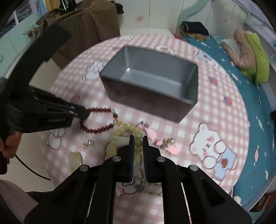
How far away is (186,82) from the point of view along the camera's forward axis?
0.20 m

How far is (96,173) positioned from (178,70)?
0.675 ft

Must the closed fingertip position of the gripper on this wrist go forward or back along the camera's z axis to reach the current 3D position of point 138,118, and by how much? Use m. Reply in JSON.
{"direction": "forward", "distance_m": 0.054}

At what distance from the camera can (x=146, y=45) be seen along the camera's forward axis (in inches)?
11.35

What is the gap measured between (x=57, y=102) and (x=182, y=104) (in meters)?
0.18

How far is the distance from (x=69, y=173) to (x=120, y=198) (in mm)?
100

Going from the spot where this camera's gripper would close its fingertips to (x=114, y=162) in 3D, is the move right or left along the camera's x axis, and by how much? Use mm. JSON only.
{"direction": "left", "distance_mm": 18}

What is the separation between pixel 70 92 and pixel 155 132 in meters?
0.21

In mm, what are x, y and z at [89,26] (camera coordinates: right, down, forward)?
(-283, -507, 427)

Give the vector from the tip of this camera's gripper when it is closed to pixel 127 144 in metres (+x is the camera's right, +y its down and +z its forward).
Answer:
(-0.017, 0.014, 0.035)

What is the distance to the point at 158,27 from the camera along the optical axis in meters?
1.03

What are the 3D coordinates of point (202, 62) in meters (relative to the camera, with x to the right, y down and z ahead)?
(0.200, -0.154, 0.257)

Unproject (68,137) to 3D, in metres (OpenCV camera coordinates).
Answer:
(-0.132, 0.047, 0.168)

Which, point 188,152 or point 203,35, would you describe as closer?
point 188,152

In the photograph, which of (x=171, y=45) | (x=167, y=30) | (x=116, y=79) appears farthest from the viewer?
(x=167, y=30)

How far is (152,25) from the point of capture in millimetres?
1005

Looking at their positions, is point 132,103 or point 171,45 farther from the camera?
point 171,45

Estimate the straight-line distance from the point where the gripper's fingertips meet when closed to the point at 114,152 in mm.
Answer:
54

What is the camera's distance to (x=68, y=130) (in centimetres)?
17.3

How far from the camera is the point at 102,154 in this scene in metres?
0.16

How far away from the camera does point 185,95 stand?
19.9cm

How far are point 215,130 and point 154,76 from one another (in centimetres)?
17.0

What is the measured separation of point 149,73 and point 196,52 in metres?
0.22

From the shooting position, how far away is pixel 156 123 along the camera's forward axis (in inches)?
7.04

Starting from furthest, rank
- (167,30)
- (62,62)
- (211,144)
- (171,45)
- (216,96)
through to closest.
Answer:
(167,30) → (62,62) → (171,45) → (216,96) → (211,144)

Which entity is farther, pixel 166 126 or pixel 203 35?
pixel 203 35

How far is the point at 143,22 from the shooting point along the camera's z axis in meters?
0.97
